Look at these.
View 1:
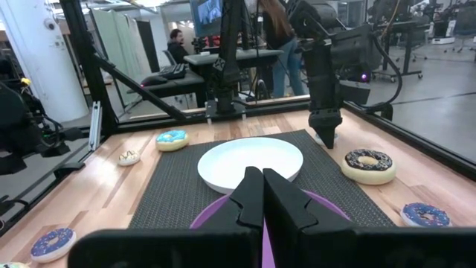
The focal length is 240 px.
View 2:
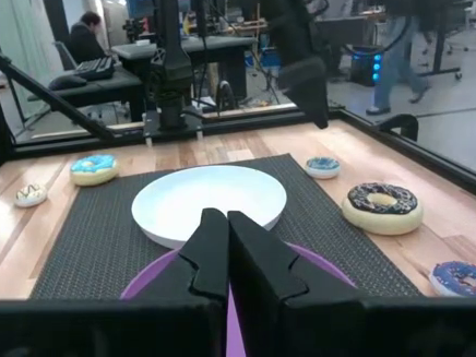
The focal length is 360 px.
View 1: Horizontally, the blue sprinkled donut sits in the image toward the right.
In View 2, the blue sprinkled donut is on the right.
